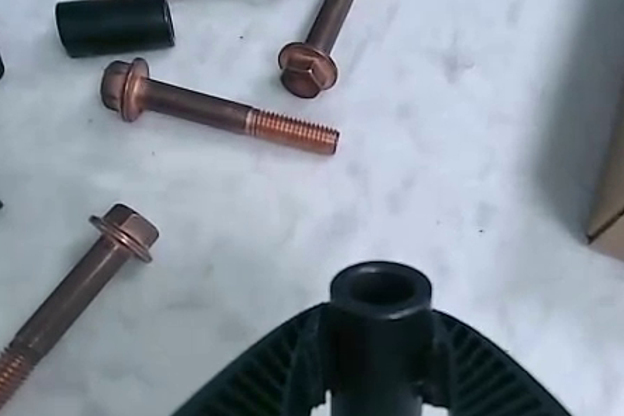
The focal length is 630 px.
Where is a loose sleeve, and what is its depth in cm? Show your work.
Pixel: (114, 26)
Edge pixels: (58, 31), (171, 19)
Size in the image = √((171 − 58)² + (31 − 19)²) = 114 px
True size ≈ 3.4 cm
Depth = focal length × true size ÷ size in the image = 630 × 3.4 ÷ 114 = 18.8 cm
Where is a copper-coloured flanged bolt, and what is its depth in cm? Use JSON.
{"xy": [49, 329], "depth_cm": 16.6}
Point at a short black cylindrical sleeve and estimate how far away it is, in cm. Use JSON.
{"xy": [380, 377], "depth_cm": 12.3}
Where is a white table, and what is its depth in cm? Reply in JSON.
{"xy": [477, 180], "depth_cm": 20.7}
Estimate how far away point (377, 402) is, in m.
0.127
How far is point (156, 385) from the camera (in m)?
0.169
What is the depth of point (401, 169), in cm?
20.6
